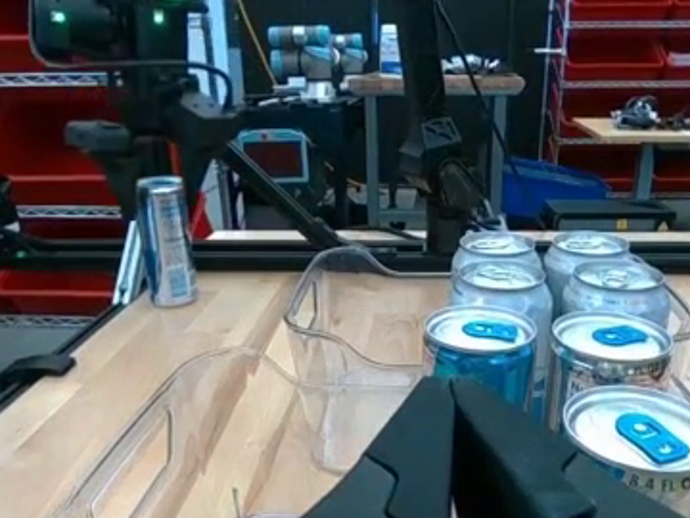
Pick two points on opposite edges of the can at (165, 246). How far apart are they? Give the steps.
True size ≈ 13.9 cm
Endpoints: (156, 178), (174, 305)
Size in pixels = √((174 - 156)² + (305 - 178)²) = 128 px
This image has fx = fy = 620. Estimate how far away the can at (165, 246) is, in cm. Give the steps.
Distance = focal length × true size / size in pixels = 620 × 13.9 / 128 = 67.3 cm
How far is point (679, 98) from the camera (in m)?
3.57
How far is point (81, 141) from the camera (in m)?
0.57
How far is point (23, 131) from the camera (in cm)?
182.2
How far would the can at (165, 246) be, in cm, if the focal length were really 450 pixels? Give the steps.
Distance = focal length × true size / size in pixels = 450 × 13.9 / 128 = 48.9 cm
